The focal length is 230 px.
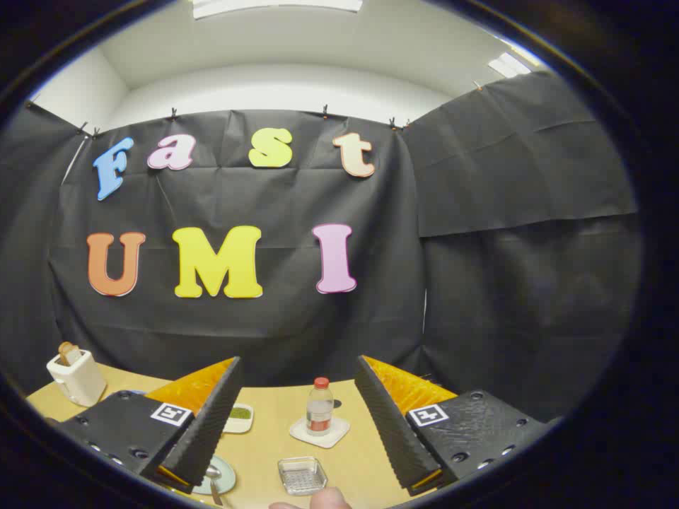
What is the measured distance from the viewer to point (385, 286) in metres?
0.947

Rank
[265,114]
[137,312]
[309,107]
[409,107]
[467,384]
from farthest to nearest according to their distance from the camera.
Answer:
[409,107] > [309,107] > [265,114] > [467,384] > [137,312]

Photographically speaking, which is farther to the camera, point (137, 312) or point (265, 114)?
point (265, 114)

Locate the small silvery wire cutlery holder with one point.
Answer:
[302,475]

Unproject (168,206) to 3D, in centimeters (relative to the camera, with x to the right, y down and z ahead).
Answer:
(-67.1, -22.8, 70.3)

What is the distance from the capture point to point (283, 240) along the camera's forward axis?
86.1cm

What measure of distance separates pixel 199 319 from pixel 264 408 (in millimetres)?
434

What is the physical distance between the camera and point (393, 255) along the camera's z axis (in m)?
0.966

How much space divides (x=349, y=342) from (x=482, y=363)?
0.564 m

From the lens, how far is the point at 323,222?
3.037 feet

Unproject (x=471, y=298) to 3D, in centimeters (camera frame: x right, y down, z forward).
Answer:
(50.6, 18.4, 74.2)

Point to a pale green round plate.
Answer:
(225, 477)

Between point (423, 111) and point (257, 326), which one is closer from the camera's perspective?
point (257, 326)

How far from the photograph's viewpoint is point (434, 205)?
934 mm

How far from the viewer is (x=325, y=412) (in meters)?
0.351

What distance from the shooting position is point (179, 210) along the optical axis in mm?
720

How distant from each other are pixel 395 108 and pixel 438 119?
510 millimetres

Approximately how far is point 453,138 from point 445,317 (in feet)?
2.840

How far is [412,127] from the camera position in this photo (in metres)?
1.001
